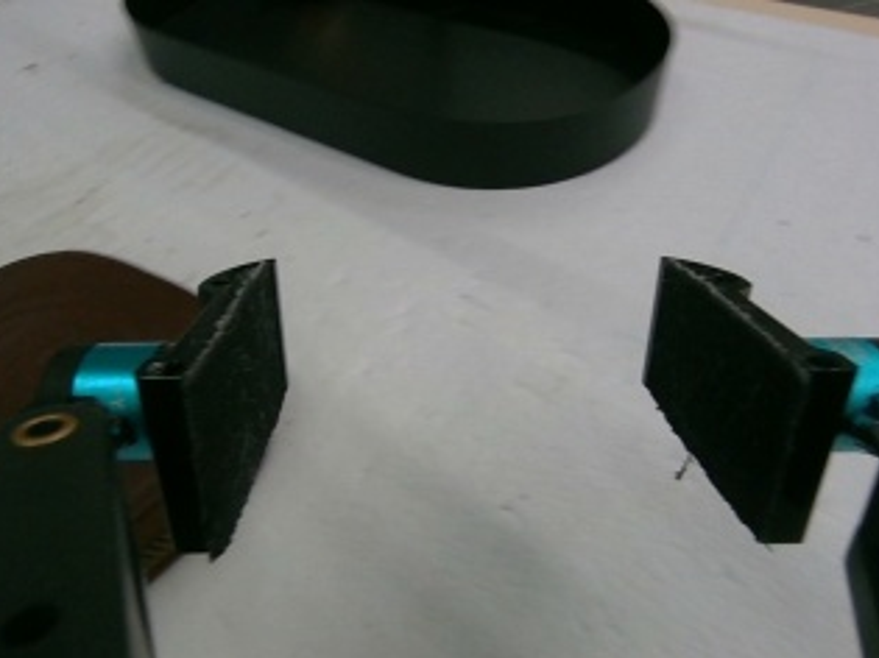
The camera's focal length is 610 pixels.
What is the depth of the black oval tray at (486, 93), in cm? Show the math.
True size ≈ 21.2 cm
Edges: (196, 93), (654, 93)
Size in pixels = 654 - 196 = 458 px
Depth = focal length · true size / size in pixels = 610 · 21.2 / 458 = 28.2 cm
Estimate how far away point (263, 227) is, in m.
0.234
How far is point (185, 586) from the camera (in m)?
0.146
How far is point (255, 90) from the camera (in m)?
0.271
